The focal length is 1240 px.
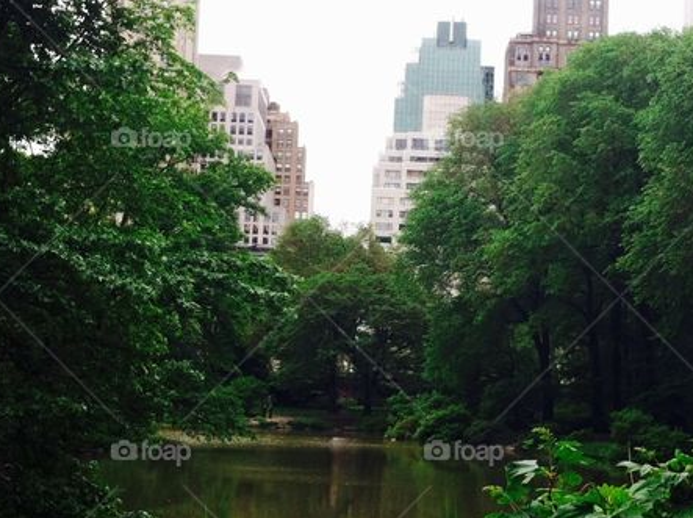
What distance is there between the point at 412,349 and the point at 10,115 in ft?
129

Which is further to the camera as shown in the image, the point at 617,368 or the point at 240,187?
the point at 617,368

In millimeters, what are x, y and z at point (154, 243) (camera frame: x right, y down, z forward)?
(-1931, -160, 12643)

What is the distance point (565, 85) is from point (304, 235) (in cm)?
2939

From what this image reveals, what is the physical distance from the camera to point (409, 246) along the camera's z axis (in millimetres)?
40612

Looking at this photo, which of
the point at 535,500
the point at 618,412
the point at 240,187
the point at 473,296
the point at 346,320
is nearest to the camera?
the point at 535,500

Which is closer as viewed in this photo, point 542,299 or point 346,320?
point 542,299

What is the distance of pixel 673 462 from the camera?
4.32 metres

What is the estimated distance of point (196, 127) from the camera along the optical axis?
18650 millimetres

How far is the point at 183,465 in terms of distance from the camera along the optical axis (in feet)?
96.1

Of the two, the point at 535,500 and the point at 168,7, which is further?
the point at 168,7

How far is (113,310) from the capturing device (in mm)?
12408

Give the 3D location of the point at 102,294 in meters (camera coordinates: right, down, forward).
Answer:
(-2.35, 0.35, 12.17)

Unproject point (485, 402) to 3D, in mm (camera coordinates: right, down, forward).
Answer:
(4552, 4701, 40296)

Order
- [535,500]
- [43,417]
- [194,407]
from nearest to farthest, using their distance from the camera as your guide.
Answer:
[535,500]
[43,417]
[194,407]

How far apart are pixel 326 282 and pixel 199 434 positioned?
112 feet

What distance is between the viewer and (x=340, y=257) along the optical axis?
197ft

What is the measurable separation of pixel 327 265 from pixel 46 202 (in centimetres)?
4723

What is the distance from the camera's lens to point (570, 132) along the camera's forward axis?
35375mm

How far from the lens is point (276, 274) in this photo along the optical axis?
15049mm

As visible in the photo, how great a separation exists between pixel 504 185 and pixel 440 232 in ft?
9.25

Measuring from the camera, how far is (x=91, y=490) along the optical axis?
12741 millimetres

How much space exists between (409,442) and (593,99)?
51.6 ft
